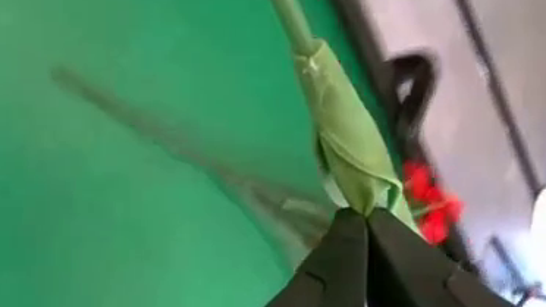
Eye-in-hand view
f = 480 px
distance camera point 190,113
It's roughly 35.3 centimetres from the lens.
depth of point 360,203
Close to 11.3 centimetres.
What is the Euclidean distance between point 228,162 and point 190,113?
Straight line: 4.5 centimetres.
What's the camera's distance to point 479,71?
Looks like 179.6 centimetres.
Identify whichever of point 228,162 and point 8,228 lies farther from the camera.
Point 228,162, by depth.
